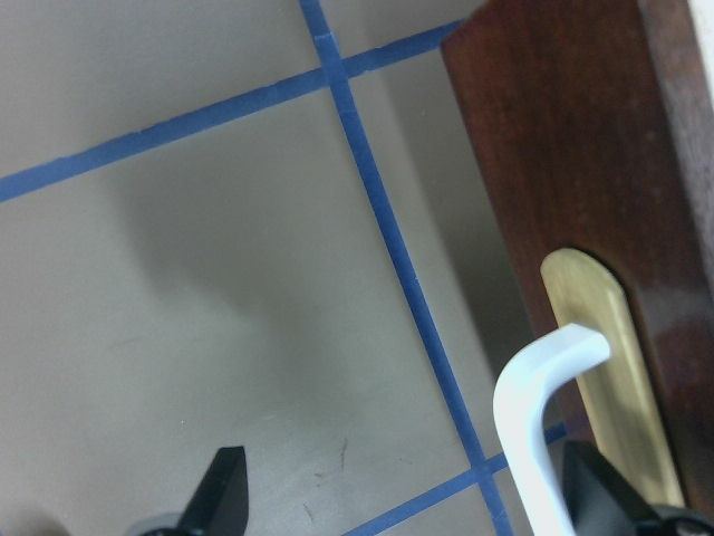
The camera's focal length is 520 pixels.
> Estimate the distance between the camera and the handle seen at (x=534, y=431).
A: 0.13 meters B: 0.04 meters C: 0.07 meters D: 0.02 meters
A: 0.13 meters
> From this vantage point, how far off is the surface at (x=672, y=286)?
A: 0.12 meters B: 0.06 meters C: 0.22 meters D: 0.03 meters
A: 0.12 meters
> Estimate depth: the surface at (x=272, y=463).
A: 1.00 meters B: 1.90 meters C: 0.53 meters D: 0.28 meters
D: 0.28 meters
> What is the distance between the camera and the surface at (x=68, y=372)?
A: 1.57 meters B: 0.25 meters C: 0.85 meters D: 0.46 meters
B: 0.25 meters
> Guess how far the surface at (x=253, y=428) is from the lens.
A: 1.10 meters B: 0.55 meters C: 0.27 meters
C: 0.27 meters
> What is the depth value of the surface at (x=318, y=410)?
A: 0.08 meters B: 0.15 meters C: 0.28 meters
C: 0.28 meters
